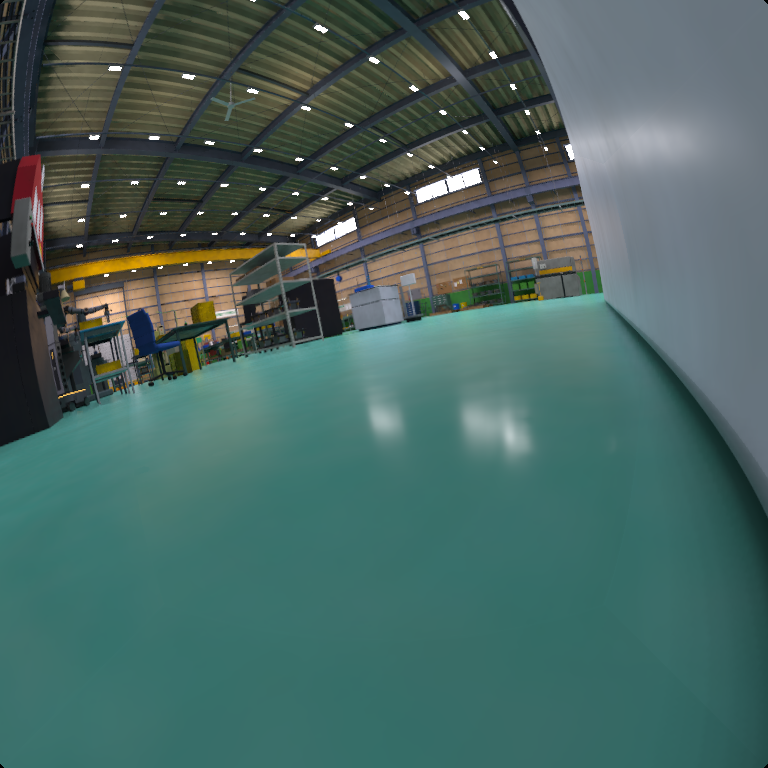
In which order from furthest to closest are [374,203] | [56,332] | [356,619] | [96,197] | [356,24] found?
[374,203] > [96,197] > [356,24] > [56,332] > [356,619]

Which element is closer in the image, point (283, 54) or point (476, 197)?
point (283, 54)

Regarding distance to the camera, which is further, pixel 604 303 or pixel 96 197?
pixel 96 197

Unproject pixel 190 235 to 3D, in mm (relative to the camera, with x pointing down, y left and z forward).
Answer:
(-9268, 12077, 16375)

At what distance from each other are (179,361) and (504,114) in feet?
46.69

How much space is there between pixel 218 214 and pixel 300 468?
2053.1 centimetres

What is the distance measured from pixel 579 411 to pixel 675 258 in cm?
15.3

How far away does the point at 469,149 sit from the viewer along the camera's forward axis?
43.346 ft

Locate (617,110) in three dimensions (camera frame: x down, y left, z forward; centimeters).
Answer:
(-25.7, -21.9, 17.0)

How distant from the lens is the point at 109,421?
2.758ft

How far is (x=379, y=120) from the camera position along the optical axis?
9658 millimetres

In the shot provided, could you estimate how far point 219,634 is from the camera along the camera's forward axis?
9.0 cm

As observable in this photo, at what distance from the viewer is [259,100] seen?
749.8cm

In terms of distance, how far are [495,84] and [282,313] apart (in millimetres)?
11662

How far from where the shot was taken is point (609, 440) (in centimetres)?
18.2

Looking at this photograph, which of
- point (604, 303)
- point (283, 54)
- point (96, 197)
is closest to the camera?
point (604, 303)

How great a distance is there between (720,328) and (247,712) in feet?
0.84

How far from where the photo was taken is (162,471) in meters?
0.29

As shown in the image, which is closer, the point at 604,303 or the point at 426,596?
the point at 426,596

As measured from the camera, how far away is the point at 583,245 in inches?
477.26

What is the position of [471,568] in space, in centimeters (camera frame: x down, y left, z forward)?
(7.4, -3.5, 11.4)

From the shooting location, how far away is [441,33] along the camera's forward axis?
17.663 ft

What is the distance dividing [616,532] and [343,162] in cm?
1744.9
